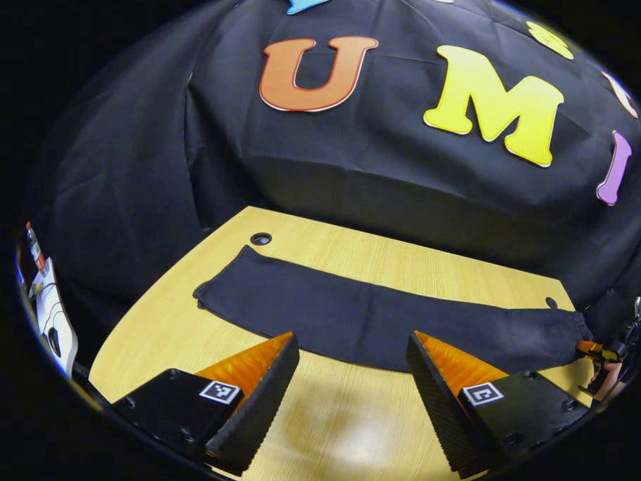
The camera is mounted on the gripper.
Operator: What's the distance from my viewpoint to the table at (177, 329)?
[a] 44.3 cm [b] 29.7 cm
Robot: b
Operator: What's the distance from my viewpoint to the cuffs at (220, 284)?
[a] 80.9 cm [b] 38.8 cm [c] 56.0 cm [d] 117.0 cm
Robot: b
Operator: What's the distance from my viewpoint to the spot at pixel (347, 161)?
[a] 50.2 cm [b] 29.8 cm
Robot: a
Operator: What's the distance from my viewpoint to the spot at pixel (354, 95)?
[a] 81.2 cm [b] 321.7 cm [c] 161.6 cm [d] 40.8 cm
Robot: d
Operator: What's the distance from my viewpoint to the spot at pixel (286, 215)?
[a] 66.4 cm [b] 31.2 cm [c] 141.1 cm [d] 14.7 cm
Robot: a
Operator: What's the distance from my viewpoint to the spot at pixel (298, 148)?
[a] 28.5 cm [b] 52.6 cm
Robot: b
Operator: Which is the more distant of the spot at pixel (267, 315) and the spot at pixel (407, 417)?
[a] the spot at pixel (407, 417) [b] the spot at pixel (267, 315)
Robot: b
